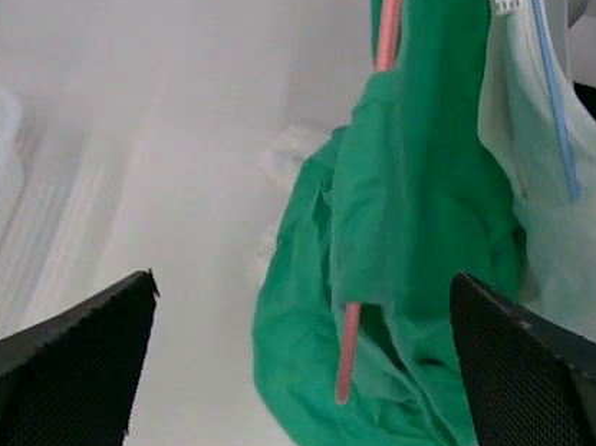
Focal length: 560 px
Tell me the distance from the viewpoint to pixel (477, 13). approximately 36.9 centimeters
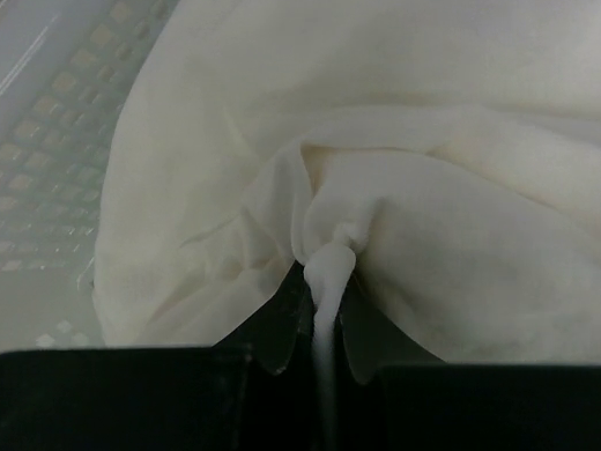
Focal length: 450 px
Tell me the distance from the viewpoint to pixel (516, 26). approximately 13.5 centimeters
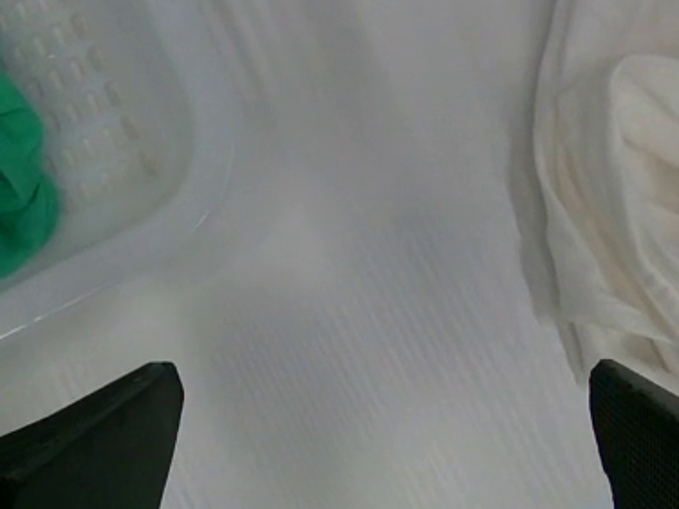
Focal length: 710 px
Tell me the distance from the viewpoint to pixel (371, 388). approximately 29.6 centimeters
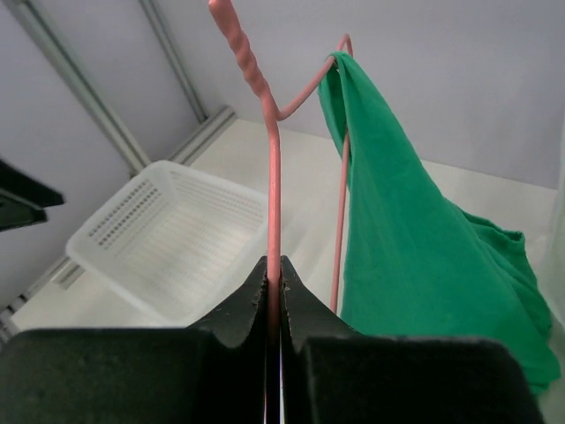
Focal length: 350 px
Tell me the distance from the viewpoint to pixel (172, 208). approximately 78.0 centimeters
